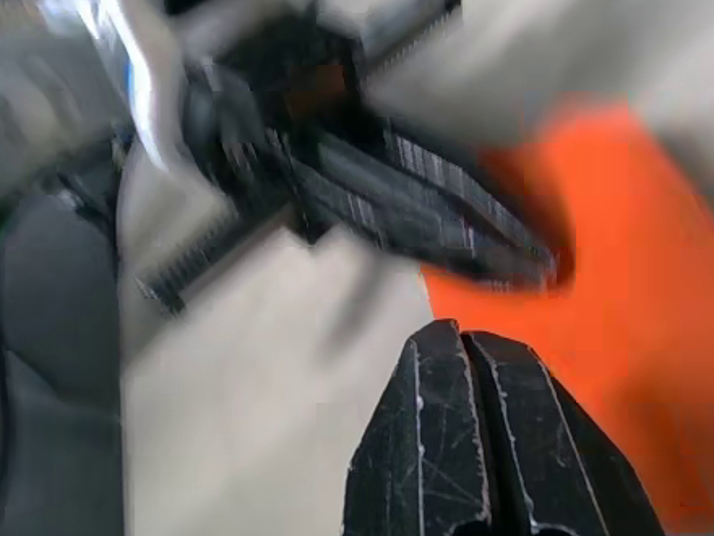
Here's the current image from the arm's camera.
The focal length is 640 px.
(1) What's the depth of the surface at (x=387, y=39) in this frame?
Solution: 16.5 cm
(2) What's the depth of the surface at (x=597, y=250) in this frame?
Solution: 13.0 cm
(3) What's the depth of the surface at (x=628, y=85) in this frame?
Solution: 14.6 cm
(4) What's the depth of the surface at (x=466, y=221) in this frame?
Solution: 13.7 cm
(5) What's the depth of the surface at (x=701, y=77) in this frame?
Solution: 12.9 cm
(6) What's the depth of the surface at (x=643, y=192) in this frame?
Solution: 12.6 cm
